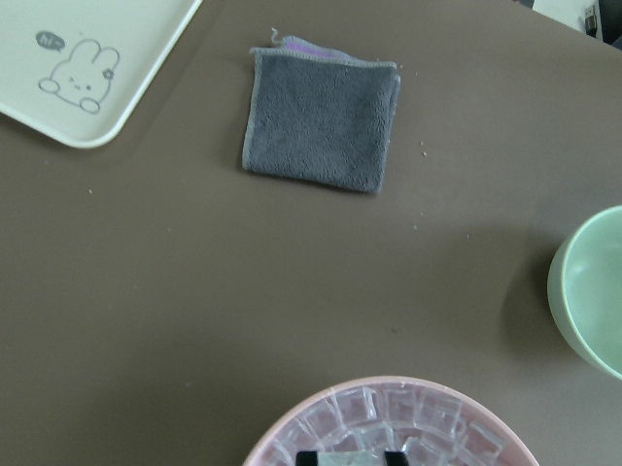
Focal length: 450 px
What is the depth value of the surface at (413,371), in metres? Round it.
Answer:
0.36
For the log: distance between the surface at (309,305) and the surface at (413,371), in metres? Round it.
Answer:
0.10
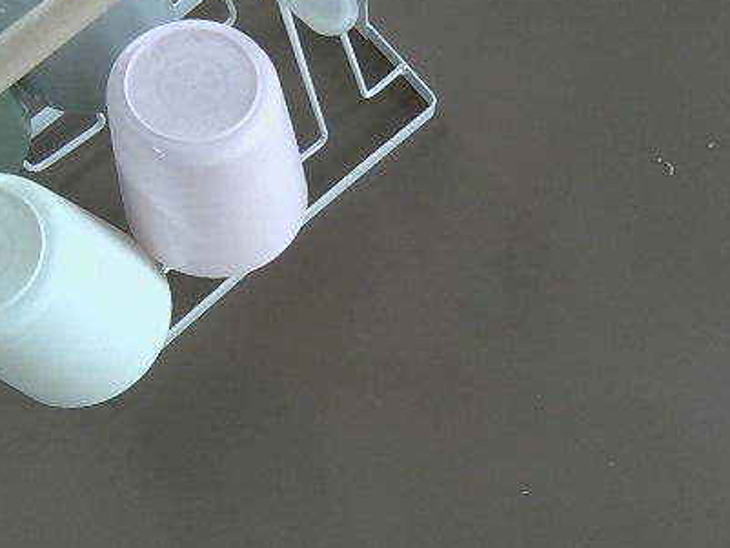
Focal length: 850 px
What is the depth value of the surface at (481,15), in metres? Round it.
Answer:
0.46
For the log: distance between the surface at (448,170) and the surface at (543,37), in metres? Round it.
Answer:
0.09
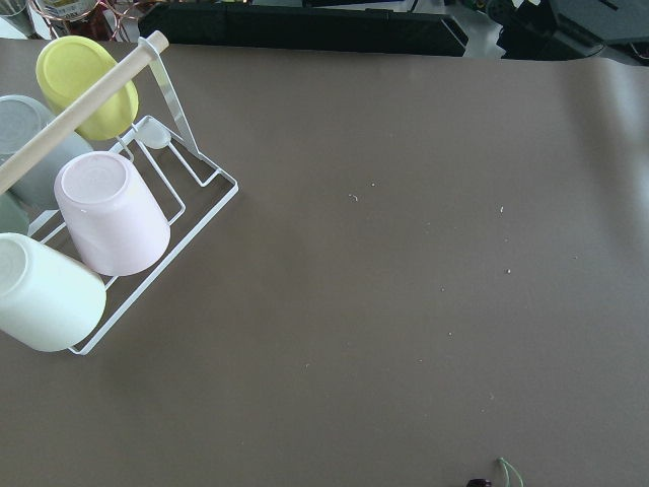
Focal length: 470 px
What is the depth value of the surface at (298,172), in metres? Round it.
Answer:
0.53
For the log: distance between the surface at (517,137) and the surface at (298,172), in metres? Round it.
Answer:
0.26
